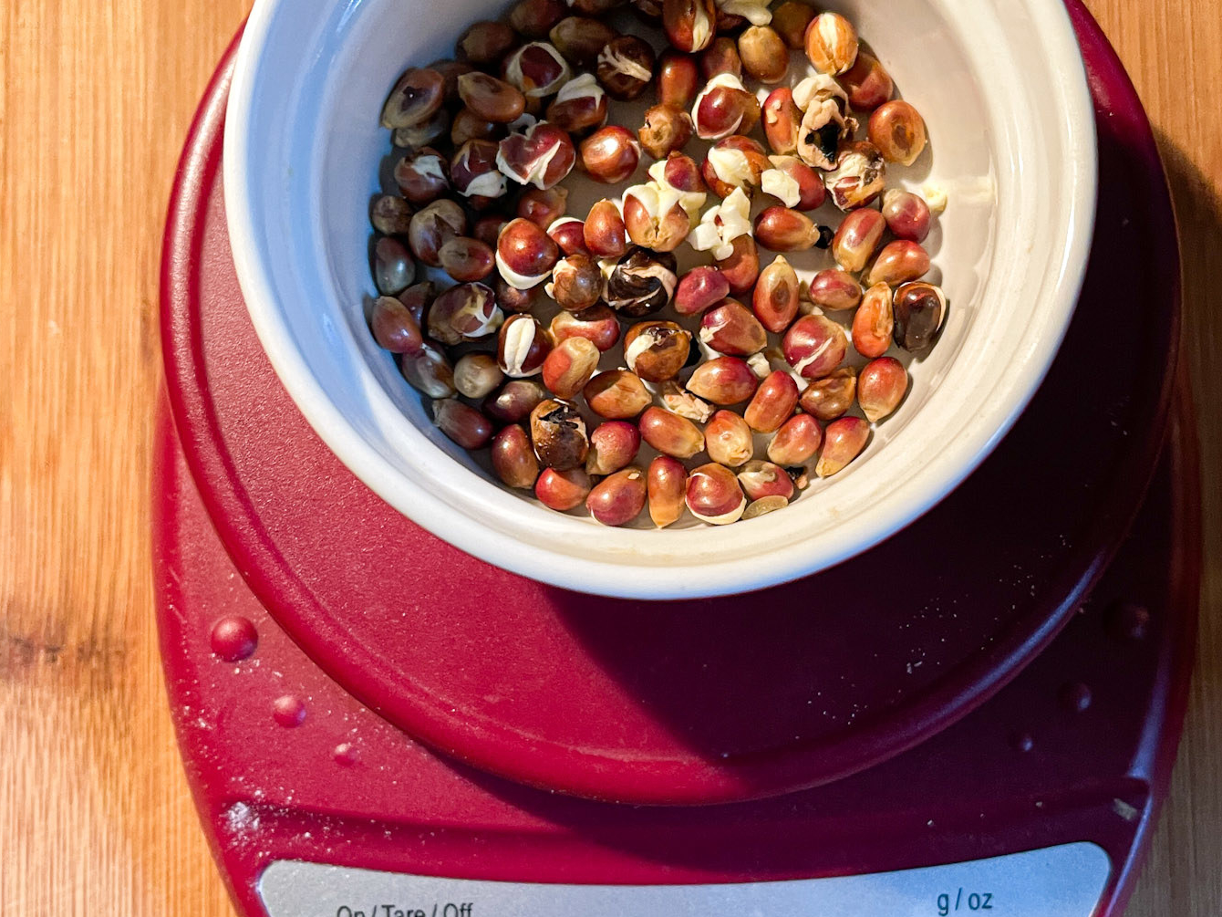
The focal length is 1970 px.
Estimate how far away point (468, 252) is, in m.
0.28
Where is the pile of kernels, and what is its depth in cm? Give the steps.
Location: (655, 247)
Edge pixels: (386, 124), (924, 349)
Size in the image = √((924 − 386)² + (349 − 124)²) = 583 px
Real size ≈ 8.4 cm
Depth = focal length × real size ÷ size in the image = 1970 × 8.4 ÷ 583 = 28.4 cm
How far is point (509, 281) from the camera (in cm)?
28.7
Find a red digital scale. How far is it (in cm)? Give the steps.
Location: (687, 769)
Edge pixels: (211, 816), (1182, 713)
Size in the image = √((1182 − 211)² + (816 − 713)²) = 976 px
Real size ≈ 14.2 cm
Depth = focal length × real size ÷ size in the image = 1970 × 14.2 ÷ 976 = 28.7 cm
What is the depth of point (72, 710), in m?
0.31
